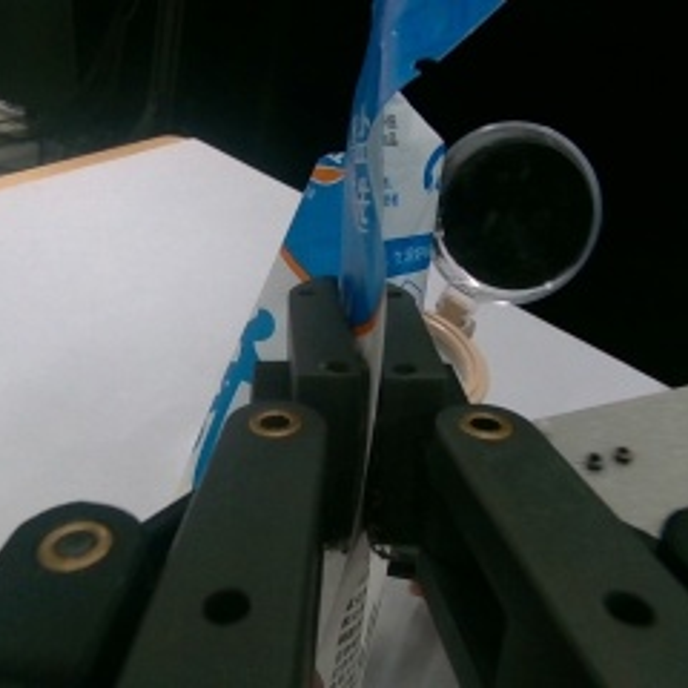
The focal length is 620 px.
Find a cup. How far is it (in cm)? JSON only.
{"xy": [517, 210], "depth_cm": 28.7}
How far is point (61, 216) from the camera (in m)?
0.458
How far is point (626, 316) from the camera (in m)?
1.156
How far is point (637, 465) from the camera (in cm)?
15.2
